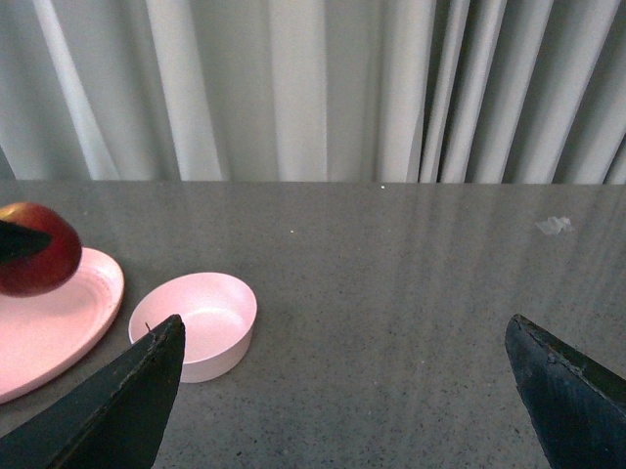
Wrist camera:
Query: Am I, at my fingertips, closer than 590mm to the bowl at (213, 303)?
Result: Yep
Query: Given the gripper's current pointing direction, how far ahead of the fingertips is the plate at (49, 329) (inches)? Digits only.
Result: 9.0
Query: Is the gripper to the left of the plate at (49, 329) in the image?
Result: Nope
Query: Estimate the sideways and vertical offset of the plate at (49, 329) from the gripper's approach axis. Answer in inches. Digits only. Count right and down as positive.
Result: (-11.4, 8.6)
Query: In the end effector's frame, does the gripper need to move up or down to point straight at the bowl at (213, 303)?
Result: down
